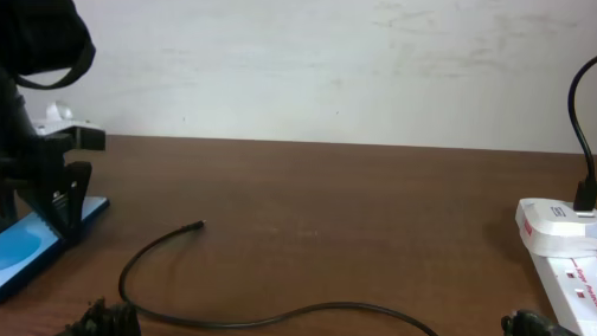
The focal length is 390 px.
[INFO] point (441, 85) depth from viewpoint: 56.0 centimeters
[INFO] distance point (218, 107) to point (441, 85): 35.7 centimeters
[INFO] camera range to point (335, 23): 55.6 centimeters
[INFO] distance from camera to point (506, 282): 32.9 centimeters
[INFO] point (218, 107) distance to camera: 65.6 centimeters
